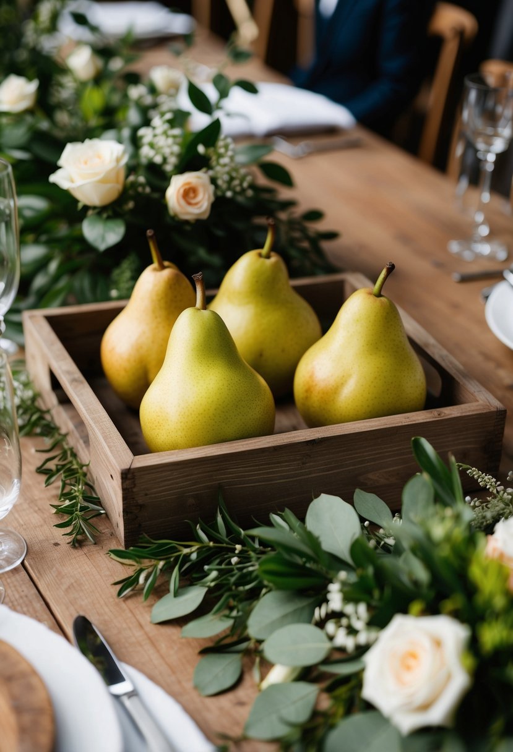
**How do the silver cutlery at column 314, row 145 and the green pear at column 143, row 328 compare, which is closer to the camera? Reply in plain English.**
Of the silver cutlery at column 314, row 145 and the green pear at column 143, row 328, the shallower in depth is the green pear.

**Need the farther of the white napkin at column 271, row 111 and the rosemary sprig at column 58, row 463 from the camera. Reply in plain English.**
Between the white napkin at column 271, row 111 and the rosemary sprig at column 58, row 463, the greater distance from the camera belongs to the white napkin.

